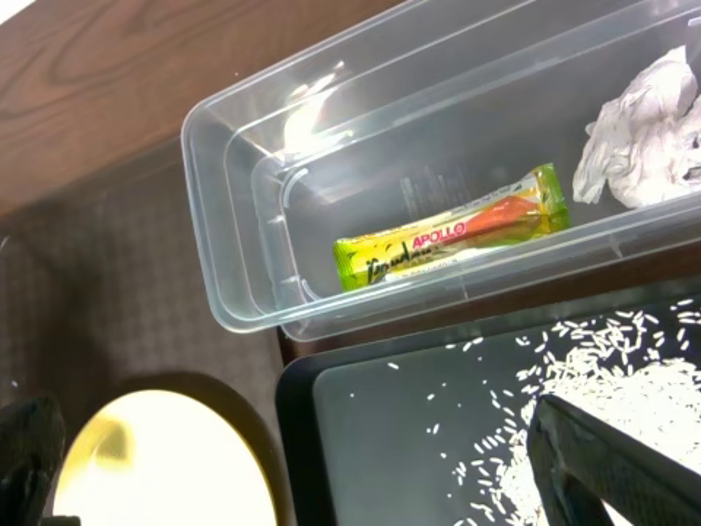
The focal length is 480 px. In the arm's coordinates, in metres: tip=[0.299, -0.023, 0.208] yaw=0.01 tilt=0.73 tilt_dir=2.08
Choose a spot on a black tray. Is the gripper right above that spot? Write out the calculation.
Black tray: pixel (376, 479)
Going straight down, the gripper lands at: (427, 382)
Error right in the picture: about -0.034 m
Error up in the picture: about -0.060 m
Picture right, in the arm's axes = (cos(yaw), sin(yaw)) = (cos(0.01), sin(0.01)) = (1.000, 0.010)
Picture up, in the arm's axes = (-sin(yaw), cos(yaw)) = (-0.010, 1.000)
Move = error right * picture right + error up * picture up = -0.034 * (1.000, 0.010) + (-0.060) * (-0.010, 1.000) = (-0.033, -0.060) m
Goal = tip + move = (0.299, -0.023) + (-0.033, -0.060) = (0.266, -0.083) m
Length of the move = sqrt((-0.033)^2 + (-0.060)^2) = 0.068 m
Lined up (within 0.02 m)? 0.068 >= 0.02, so no
